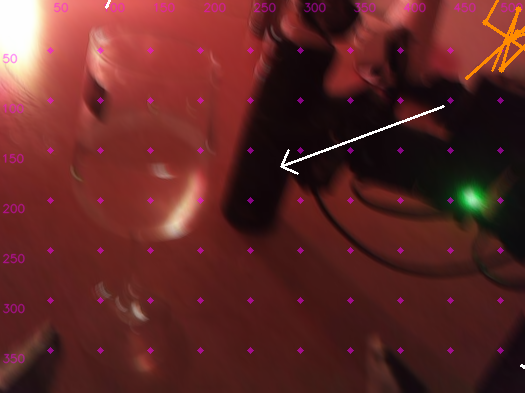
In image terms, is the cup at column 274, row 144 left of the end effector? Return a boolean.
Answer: False
